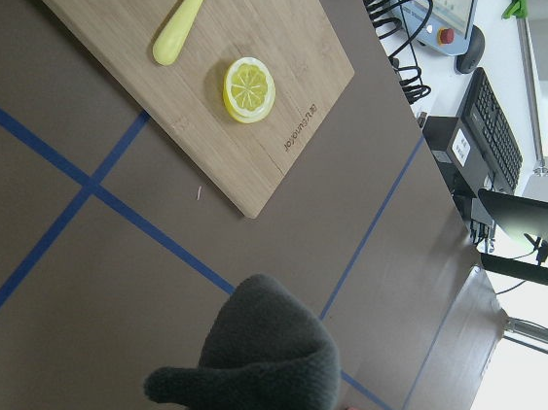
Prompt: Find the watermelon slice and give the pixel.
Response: I don't see any watermelon slice in this image.

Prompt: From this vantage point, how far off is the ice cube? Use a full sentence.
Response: This image doesn't seem to have an ice cube in it.

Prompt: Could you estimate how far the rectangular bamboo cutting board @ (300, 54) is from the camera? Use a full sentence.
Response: The distance from the camera to the rectangular bamboo cutting board @ (300, 54) comes out to 50.9 cm.

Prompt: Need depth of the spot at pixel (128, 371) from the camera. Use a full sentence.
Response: The z-distance from the camera to the spot at pixel (128, 371) is 44.7 cm.

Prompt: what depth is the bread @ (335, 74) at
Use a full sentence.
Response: I can't find the bread in this picture.

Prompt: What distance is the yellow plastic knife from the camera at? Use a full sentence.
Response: The yellow plastic knife has a depth from the camera of 39.5 cm.

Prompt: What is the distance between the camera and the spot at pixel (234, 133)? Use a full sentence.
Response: Looking through the camera, the spot at pixel (234, 133) is about 46.4 cm away.

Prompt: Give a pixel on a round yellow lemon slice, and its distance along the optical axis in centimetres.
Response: (248, 89), 44.4 cm

